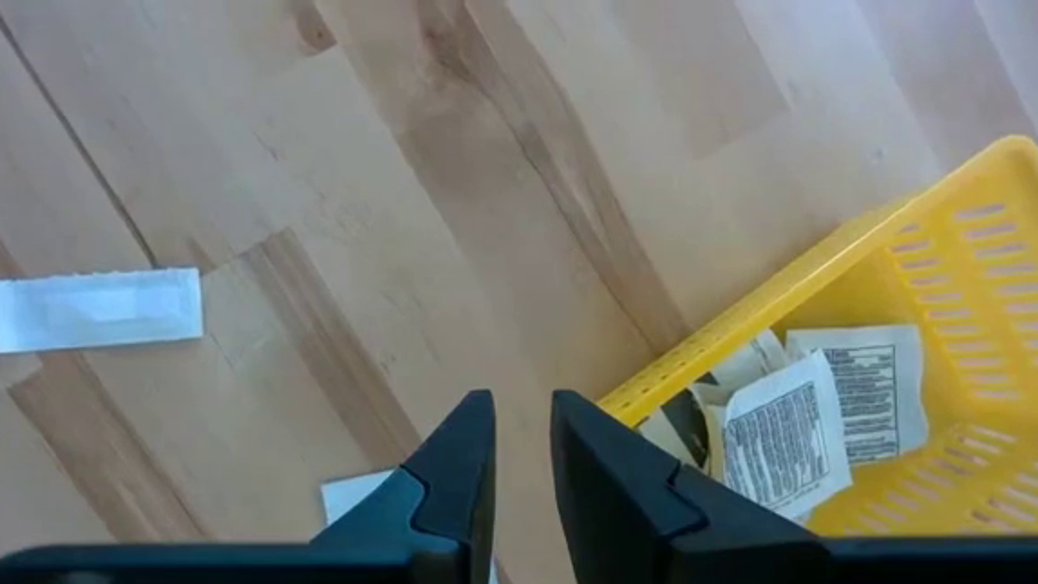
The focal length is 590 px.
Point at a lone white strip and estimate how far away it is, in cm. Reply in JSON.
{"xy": [96, 310], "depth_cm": 18.3}
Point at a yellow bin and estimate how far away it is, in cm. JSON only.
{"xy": [773, 297], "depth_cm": 16.1}
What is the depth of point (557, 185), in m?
0.203
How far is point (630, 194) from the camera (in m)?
0.206
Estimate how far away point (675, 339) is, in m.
0.209
